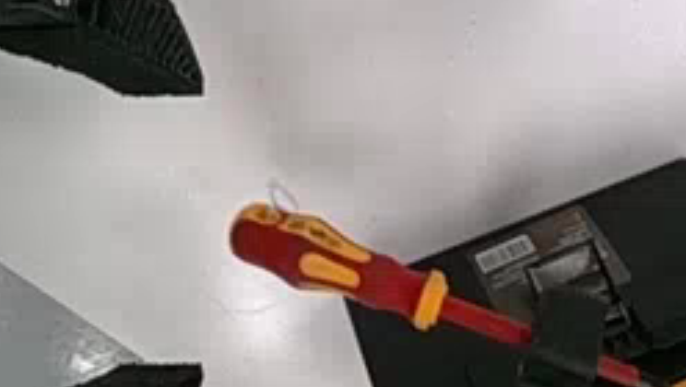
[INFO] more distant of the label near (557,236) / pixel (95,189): label near (557,236)
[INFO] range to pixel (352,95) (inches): 13.3
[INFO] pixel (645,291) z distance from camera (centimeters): 43.0
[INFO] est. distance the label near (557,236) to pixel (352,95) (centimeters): 23.8
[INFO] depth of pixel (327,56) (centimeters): 31.1
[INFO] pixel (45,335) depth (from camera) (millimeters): 1797
